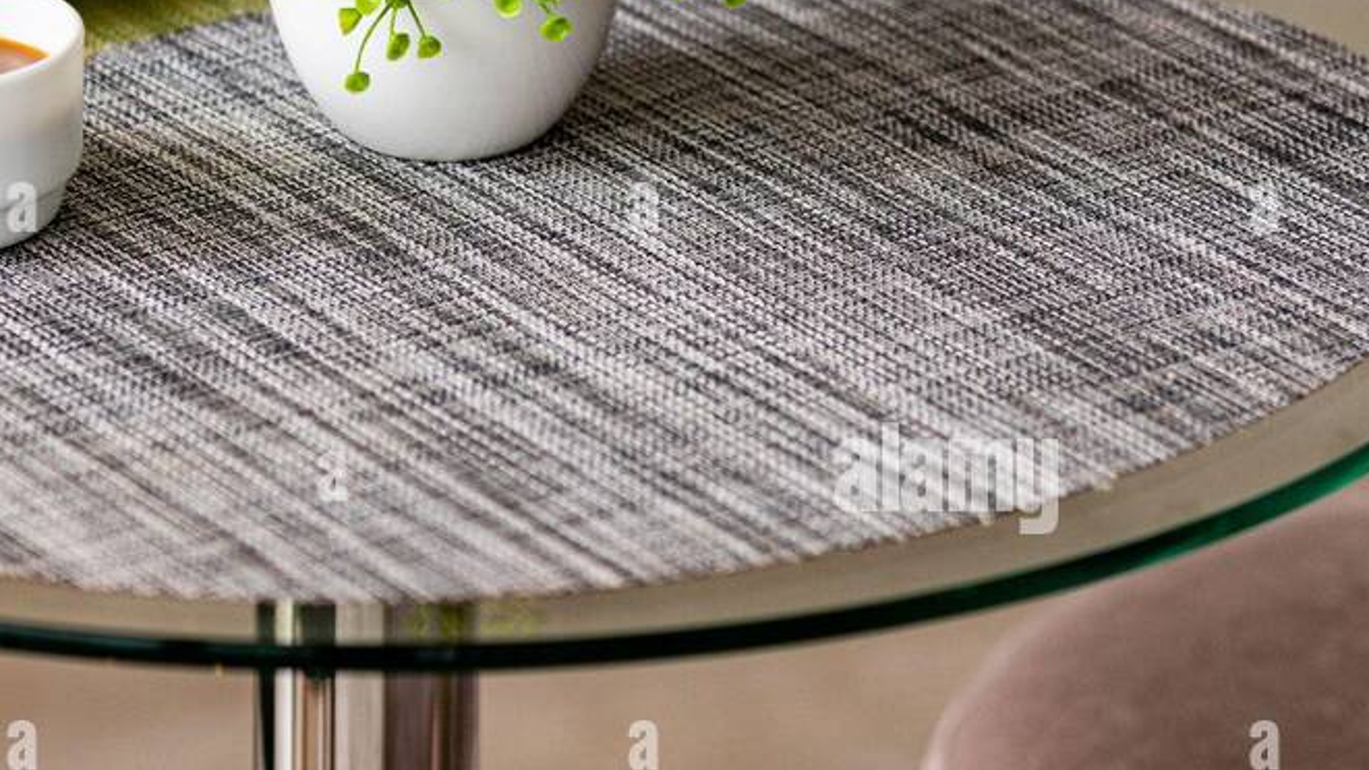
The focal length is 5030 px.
Depth of the gray woven placemat at <597, 294> from the viewer? Round it. Reply in plain English.
That's 1.2 metres.

